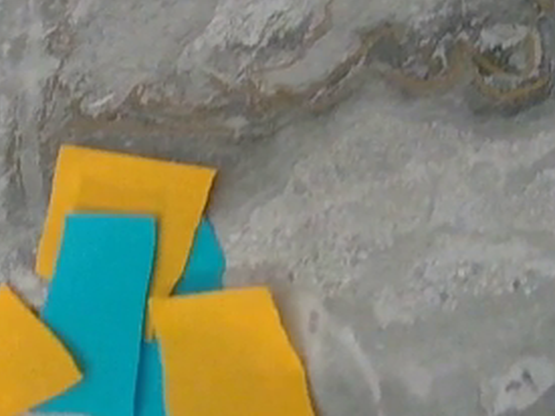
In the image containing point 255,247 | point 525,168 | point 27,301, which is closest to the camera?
point 525,168

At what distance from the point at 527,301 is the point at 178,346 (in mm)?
89

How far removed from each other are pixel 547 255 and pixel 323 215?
0.056m

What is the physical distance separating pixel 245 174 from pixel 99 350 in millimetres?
64

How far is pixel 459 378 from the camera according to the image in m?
0.195

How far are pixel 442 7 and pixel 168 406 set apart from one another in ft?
0.425

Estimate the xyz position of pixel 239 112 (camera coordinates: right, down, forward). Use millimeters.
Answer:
(-11, -28, 225)

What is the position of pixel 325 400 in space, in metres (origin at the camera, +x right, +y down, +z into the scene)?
(0.012, 0.047, 0.204)

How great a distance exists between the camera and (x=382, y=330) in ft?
0.664

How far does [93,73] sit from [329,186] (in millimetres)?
87

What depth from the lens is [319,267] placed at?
21.0 cm

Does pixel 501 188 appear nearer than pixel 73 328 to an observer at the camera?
Yes

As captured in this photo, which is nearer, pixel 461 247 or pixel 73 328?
pixel 461 247

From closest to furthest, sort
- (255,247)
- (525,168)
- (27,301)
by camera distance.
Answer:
(525,168), (255,247), (27,301)

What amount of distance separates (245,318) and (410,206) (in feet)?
0.168

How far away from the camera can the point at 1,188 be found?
9.80 inches

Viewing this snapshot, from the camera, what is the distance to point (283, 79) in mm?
222

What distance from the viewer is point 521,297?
7.60 inches

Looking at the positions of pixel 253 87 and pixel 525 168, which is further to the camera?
pixel 253 87

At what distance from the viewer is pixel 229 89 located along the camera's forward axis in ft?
0.746

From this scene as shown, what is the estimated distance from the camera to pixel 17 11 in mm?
260

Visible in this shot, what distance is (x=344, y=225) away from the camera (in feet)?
0.689

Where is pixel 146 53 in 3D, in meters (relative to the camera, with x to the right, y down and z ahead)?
(-0.041, -0.048, 0.239)
